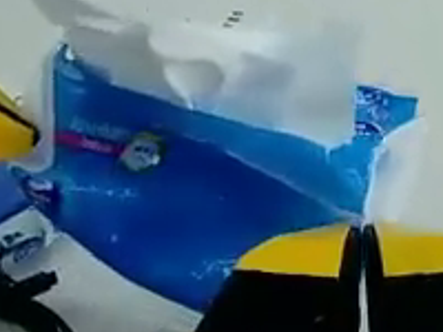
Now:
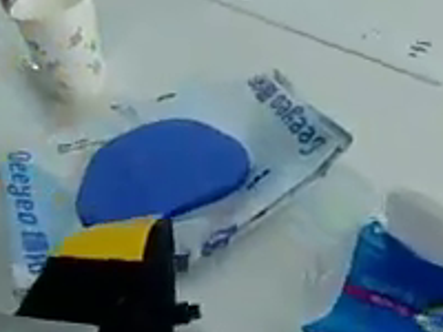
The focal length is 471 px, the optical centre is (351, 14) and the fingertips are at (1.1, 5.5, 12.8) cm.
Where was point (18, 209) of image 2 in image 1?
out of view
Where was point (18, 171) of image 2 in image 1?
out of view
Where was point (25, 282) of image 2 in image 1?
out of view
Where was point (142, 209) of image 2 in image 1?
[8, 205]
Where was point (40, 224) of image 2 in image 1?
out of view
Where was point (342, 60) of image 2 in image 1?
[169, 42]
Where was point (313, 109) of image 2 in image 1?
[147, 94]
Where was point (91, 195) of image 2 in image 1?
out of view
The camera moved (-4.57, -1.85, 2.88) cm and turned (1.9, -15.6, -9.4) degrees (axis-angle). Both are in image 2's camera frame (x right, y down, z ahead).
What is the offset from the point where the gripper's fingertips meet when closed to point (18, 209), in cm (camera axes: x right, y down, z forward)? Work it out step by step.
Same point in image 1: out of view, so can't triangulate
Depth by eye ≈ 20.8 cm
Right of the camera ≈ -19.6 cm
Down from the camera ≈ 11.5 cm
Offset = (right, down, depth) - fingertips = (-19.6, 11.5, 20.8) - (1.1, 5.5, 12.8) = (-20.7, 6.0, 8.0) cm
Between the fingers? no
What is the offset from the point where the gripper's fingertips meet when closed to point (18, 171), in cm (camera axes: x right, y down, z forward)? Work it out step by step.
Same point in image 1: out of view, so can't triangulate
Depth by eye ≈ 23.0 cm
Right of the camera ≈ -21.0 cm
Down from the camera ≈ 10.0 cm
Offset = (right, down, depth) - fingertips = (-21.0, 10.0, 23.0) - (1.1, 5.5, 12.8) = (-22.1, 4.5, 10.2) cm
Between the fingers? no
